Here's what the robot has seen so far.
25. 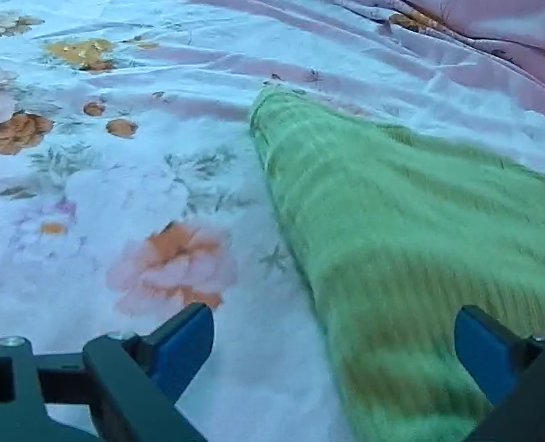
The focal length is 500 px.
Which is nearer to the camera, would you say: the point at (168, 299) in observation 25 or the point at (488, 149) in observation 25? The point at (168, 299) in observation 25 is nearer.
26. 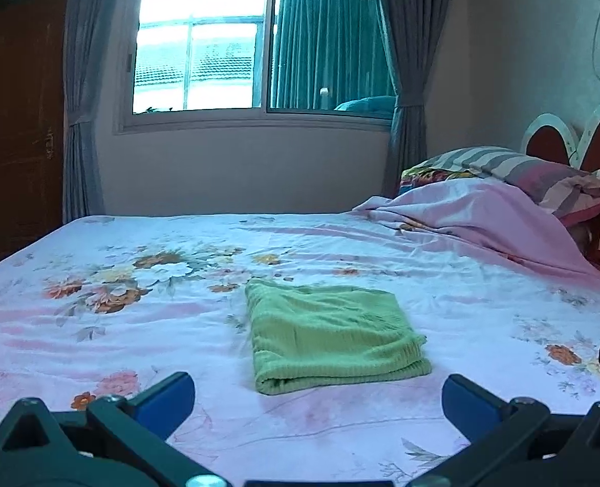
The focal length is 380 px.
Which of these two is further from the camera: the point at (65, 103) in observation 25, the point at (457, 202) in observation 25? The point at (65, 103) in observation 25, I'd say.
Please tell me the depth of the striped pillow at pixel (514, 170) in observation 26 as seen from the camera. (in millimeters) 1033 mm from the camera.
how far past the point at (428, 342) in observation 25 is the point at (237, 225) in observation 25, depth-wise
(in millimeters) 83 mm.
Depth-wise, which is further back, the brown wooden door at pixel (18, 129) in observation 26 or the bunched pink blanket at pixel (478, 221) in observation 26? Looks like the brown wooden door.
